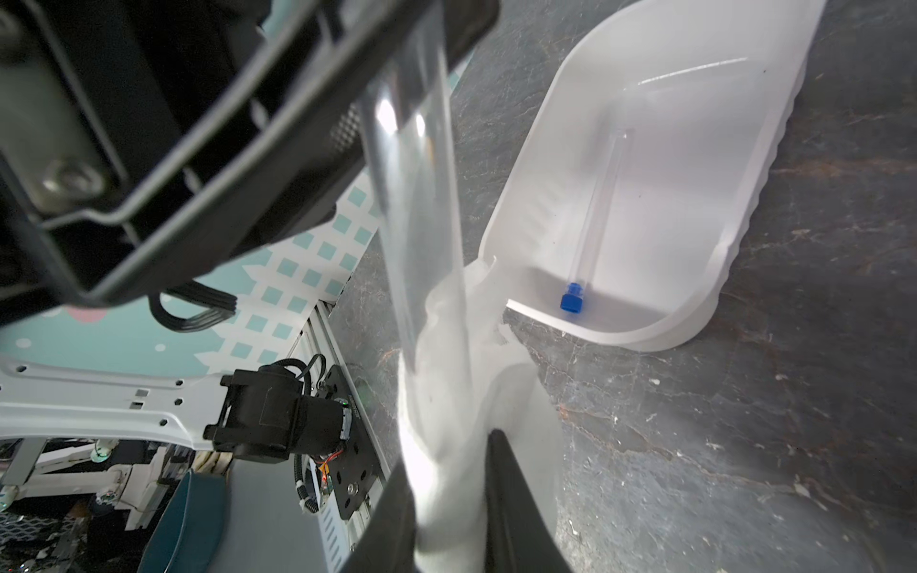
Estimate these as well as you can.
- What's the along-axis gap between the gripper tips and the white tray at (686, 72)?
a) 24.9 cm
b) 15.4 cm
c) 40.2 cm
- a
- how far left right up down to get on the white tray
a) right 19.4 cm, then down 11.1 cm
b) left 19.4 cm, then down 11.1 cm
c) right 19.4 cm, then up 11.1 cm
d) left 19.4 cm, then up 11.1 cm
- c
